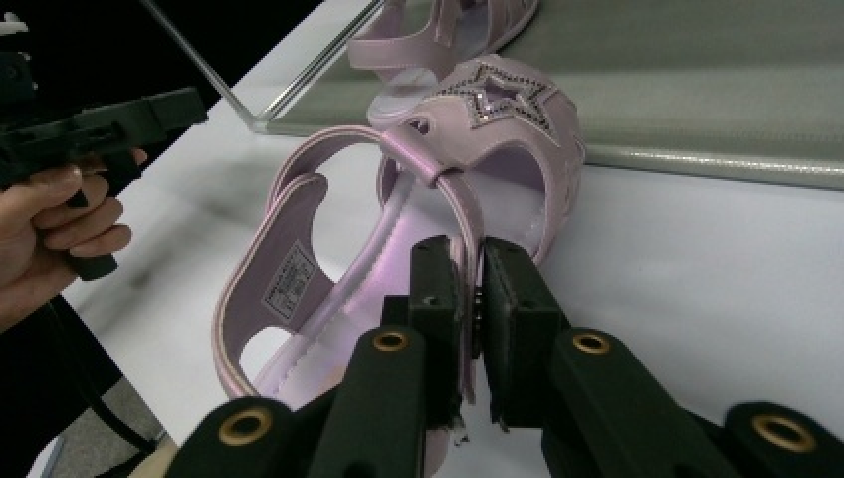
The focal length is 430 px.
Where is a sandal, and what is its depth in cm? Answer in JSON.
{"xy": [484, 146], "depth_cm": 11.8}
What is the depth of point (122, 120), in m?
0.243
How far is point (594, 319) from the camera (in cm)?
17.0
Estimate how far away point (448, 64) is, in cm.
28.4
